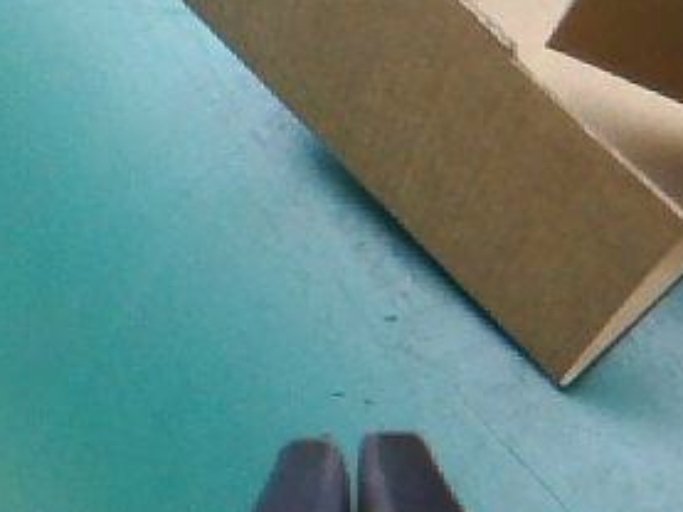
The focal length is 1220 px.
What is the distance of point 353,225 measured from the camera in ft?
1.37

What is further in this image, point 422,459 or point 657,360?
point 657,360

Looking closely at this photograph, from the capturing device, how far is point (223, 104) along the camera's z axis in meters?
0.46

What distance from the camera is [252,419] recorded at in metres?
0.40

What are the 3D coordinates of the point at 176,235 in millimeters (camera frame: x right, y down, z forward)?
(-60, -8, 440)

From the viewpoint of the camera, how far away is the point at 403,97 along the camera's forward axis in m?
0.35

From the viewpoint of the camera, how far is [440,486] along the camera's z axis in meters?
0.10

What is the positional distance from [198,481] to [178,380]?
3.7 centimetres

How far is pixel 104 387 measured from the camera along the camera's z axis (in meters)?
0.42

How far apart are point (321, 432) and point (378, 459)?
27.9 cm

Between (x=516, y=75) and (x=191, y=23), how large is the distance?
20.1cm

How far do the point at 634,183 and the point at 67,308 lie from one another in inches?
8.66

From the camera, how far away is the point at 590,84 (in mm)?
411

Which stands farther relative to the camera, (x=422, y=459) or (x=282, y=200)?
(x=282, y=200)

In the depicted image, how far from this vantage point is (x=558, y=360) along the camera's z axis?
1.198 feet

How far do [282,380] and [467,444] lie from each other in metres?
0.07

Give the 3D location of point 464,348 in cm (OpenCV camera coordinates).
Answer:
(3.9, 2.9, 38.5)

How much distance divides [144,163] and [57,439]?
0.355 feet

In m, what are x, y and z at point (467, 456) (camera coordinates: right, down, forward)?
(0.038, 0.060, 0.369)

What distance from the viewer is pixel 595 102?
0.41m
